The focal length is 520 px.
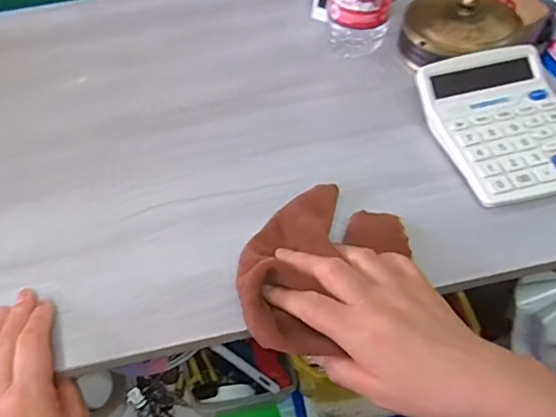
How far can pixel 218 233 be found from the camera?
0.433 m

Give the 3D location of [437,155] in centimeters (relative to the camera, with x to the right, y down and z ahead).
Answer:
(14.0, -4.7, 50.6)

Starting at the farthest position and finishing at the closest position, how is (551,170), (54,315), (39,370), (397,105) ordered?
(397,105)
(551,170)
(54,315)
(39,370)

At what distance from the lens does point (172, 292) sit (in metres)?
0.402

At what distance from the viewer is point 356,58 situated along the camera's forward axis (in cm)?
59.4

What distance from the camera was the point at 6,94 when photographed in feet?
1.731

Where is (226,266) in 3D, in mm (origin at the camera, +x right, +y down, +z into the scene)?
(-44, 46, 411)

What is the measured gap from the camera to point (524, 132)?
0.493m

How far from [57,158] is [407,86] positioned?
35.9 cm

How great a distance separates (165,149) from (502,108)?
0.306 metres

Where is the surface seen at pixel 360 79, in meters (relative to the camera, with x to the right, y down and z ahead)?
(0.080, -0.135, 0.575)

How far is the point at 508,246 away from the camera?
44.4 cm

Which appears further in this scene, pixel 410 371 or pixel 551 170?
pixel 551 170

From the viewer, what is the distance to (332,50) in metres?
0.595

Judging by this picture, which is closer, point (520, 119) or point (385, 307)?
point (385, 307)

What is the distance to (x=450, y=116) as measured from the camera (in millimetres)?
492

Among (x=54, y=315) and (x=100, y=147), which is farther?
(x=100, y=147)

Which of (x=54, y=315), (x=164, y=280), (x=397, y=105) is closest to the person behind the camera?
(x=54, y=315)

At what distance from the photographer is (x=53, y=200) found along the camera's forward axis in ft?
1.465

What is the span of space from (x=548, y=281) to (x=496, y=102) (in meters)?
0.203

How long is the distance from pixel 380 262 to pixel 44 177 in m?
0.307

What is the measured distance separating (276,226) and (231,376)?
0.334 metres

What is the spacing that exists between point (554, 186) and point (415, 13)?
0.737 ft
